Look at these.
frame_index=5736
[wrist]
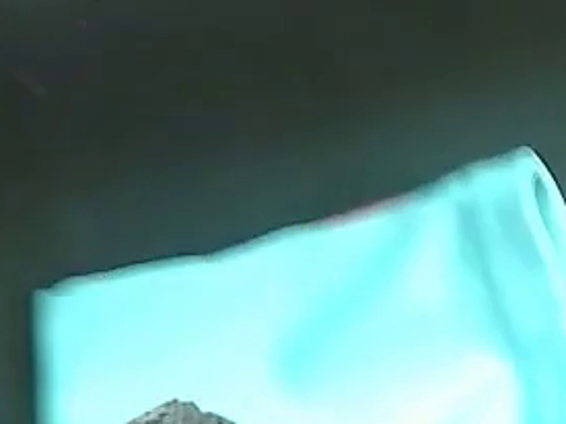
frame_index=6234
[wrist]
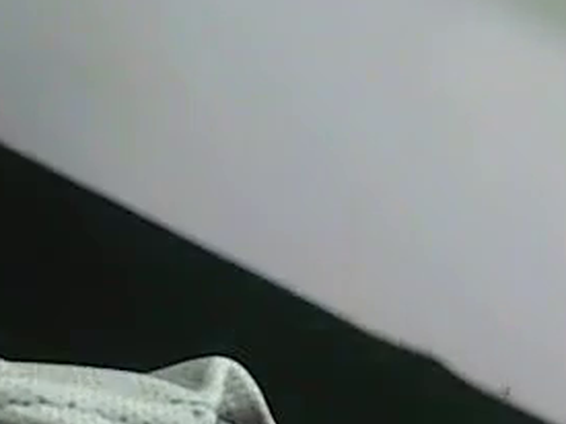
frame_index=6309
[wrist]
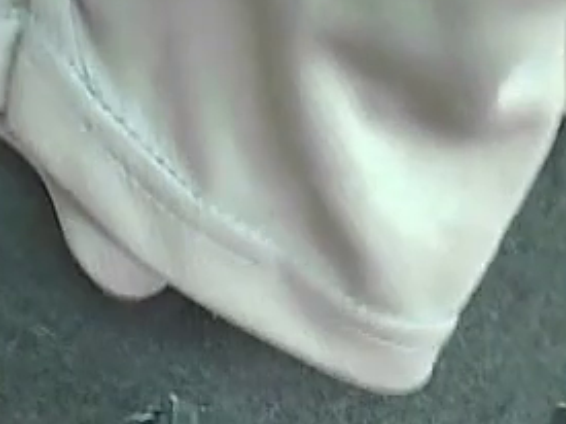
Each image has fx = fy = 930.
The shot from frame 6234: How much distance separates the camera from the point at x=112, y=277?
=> About 0.521 m.
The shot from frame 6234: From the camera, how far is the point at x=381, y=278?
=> It's 0.542 m away.
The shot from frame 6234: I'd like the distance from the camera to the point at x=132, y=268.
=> 0.530 m from the camera.
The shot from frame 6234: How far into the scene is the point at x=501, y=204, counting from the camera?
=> 0.510 m or so.
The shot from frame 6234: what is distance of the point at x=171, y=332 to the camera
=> Depth: 0.508 m.
